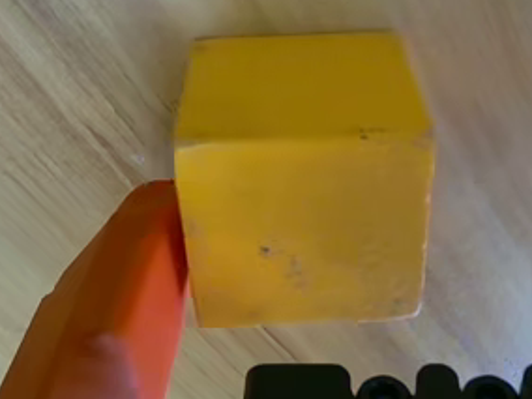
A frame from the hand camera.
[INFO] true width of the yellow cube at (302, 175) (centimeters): 3.9
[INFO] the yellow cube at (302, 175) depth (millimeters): 112
